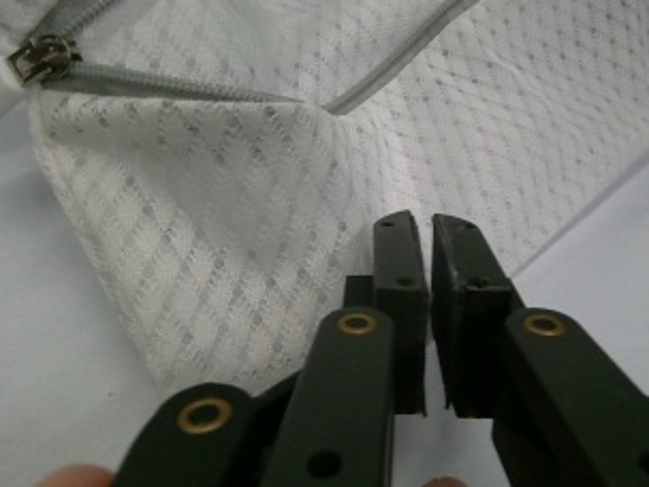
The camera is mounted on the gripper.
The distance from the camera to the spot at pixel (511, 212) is 16 centimetres.
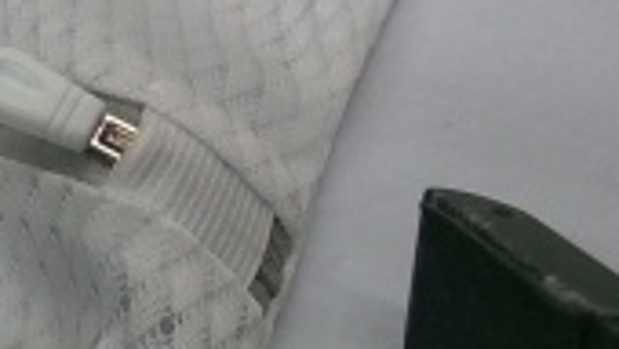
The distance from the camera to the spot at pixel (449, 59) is 16 centimetres.
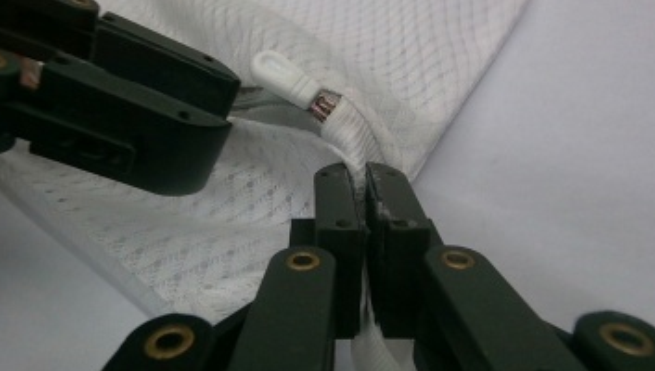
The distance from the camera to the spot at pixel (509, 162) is 13 centimetres.
